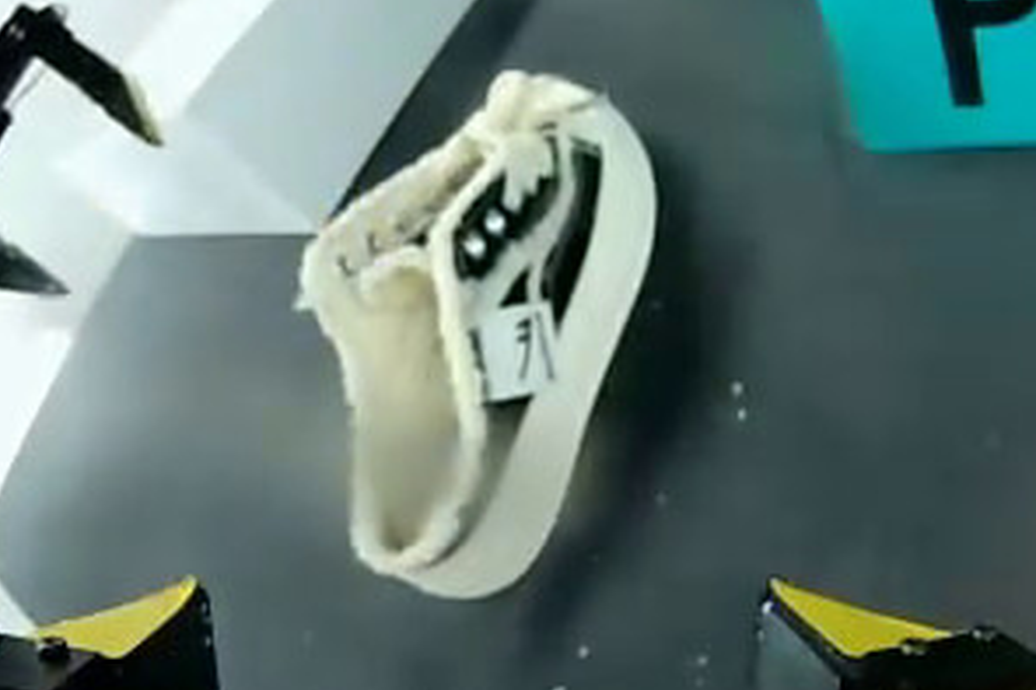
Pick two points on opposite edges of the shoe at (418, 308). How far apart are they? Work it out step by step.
Actual span ≈ 13.4 cm
Edge pixels: (304, 267), (603, 375)
Span in the image = √((603 - 304)² + (375 - 267)²) = 318 px
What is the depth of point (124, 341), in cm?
64.8
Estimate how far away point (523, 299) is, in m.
0.286
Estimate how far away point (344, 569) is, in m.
0.343
